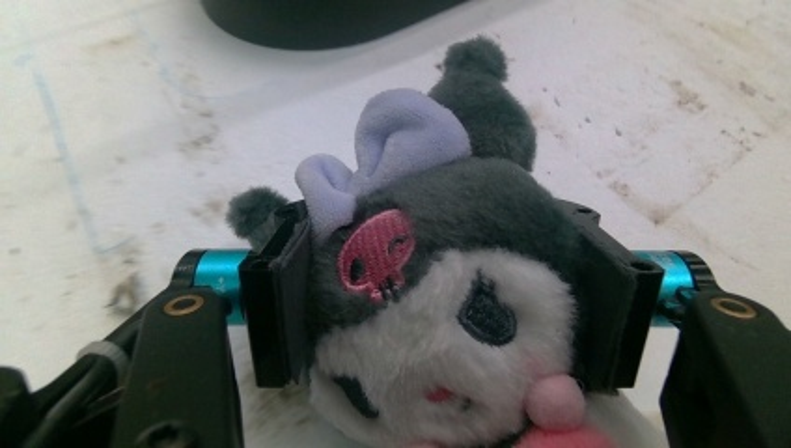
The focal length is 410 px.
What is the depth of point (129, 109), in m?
0.192
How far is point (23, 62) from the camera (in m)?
0.213
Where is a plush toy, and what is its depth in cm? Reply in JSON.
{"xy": [446, 266], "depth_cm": 7.9}
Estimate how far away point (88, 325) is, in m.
0.137
